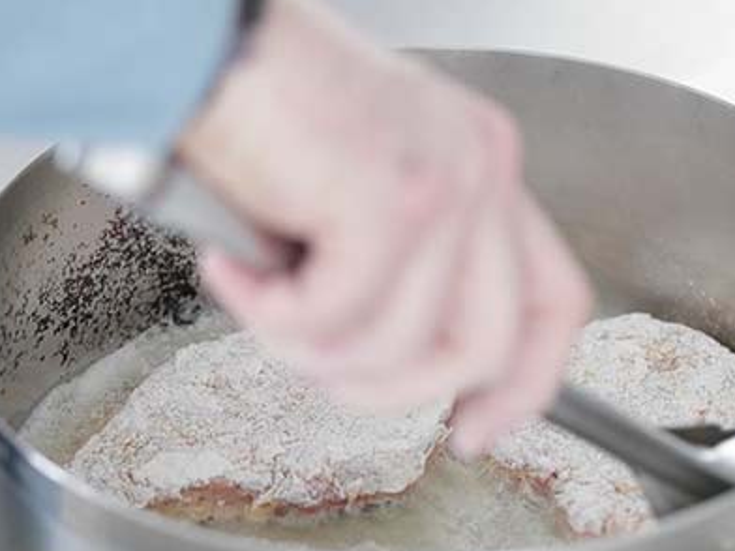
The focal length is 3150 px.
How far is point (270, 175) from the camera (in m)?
0.707
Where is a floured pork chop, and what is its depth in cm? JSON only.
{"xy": [250, 441], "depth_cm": 100.3}
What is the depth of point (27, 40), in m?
0.700
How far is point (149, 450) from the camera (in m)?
0.992
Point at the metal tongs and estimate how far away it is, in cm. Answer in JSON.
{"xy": [572, 407], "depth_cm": 83.4}
